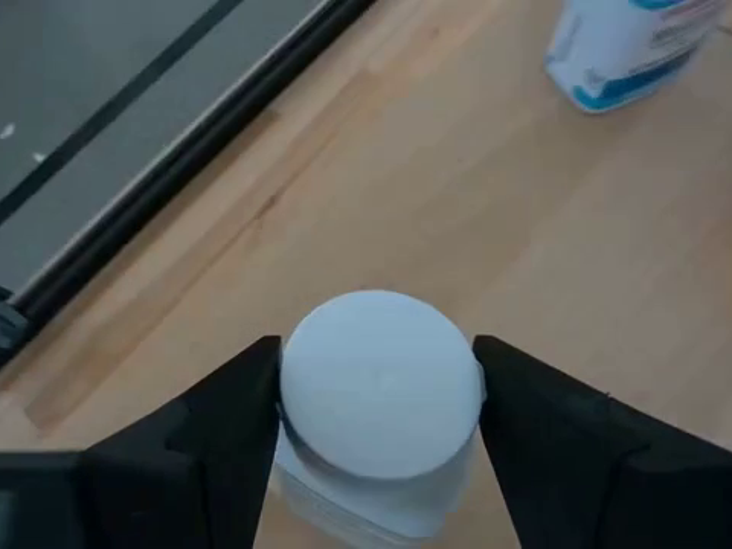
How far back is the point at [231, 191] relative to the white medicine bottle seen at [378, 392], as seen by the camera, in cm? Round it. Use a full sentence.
The additional distance from the camera to the point at [231, 191], beyond the white medicine bottle seen at [378, 392], is 29 cm.
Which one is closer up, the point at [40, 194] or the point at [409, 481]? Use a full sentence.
Between the point at [40, 194] and the point at [409, 481], the one closer to the camera is the point at [409, 481].
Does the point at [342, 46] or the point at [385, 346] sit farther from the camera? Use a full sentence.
Measured from the camera, the farther of the point at [342, 46] and the point at [385, 346] is the point at [342, 46].
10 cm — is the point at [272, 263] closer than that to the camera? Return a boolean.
False
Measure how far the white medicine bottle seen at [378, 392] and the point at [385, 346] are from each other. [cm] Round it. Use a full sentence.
The estimated distance from the point at [385, 346] to the white medicine bottle seen at [378, 392] is 1 cm.
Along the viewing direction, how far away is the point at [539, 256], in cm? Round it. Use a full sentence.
Seen from the camera, the point at [539, 256] lies at a depth of 19 cm.
